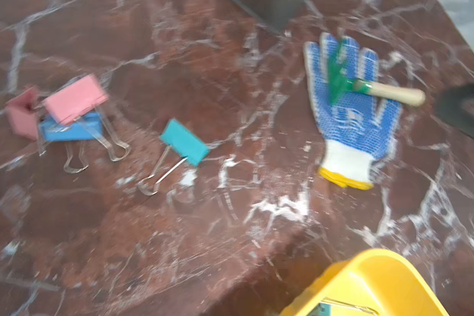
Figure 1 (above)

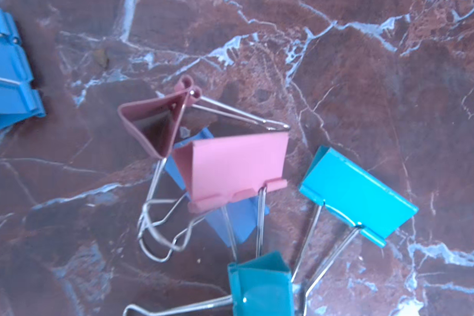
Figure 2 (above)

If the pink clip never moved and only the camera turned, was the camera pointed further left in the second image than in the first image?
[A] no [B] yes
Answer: [B] yes
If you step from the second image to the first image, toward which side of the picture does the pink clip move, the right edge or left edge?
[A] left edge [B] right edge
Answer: [A] left edge
